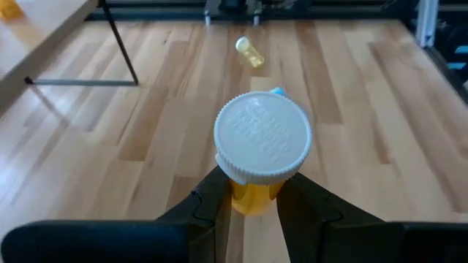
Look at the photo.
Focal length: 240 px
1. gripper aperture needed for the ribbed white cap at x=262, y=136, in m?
Approximately 0.026 m.
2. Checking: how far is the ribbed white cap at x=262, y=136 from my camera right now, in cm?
Approximately 6.5 cm.
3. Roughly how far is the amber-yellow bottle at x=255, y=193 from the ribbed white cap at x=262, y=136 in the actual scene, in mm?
Approximately 27 mm.
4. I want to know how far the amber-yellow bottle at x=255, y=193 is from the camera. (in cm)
Approximately 8.3 cm.
